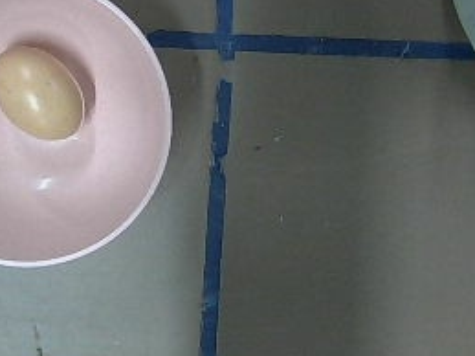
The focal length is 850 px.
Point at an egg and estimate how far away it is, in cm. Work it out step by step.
Pixel: (39, 96)
Endpoints: (6, 50), (68, 136)
Size in pixels = √((68 − 6)² + (136 − 50)²) = 106 px
Real size ≈ 5.7 cm
Distance from the camera = focal length × real size ÷ size in pixels = 850 × 5.7 ÷ 106 = 45.7 cm
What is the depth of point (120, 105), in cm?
47.4
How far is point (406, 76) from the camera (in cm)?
49.2
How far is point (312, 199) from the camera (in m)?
0.504
